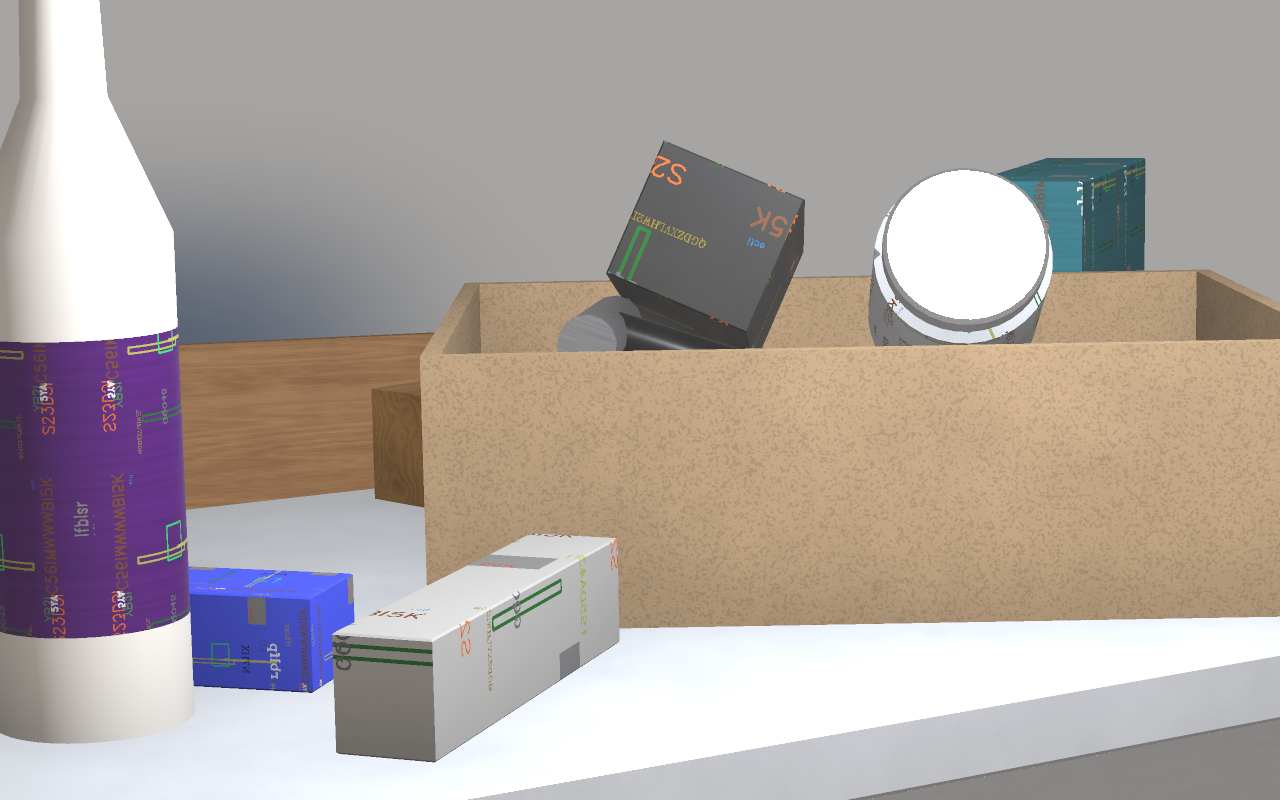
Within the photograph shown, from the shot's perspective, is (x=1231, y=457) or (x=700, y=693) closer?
(x=700, y=693)

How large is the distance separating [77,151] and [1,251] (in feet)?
0.149

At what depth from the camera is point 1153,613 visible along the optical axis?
1.152 meters

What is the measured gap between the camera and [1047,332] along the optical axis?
4.685 ft

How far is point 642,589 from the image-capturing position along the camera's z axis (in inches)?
45.30

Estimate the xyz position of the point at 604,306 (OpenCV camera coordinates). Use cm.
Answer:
(-1.6, -4.3, 122.8)

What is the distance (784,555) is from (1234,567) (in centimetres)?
19.4

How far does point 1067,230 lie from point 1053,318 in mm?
69

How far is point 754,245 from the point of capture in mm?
1187

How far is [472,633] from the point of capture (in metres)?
0.980

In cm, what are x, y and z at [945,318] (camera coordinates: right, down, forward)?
(14.2, -3.8, 123.4)

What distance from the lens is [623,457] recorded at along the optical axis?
3.746 ft

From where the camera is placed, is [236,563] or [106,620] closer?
[106,620]

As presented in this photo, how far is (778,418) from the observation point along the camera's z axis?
113.9cm

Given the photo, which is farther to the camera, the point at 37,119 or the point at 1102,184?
the point at 1102,184

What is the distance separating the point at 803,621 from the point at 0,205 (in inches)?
15.42

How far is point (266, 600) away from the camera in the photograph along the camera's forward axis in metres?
1.053
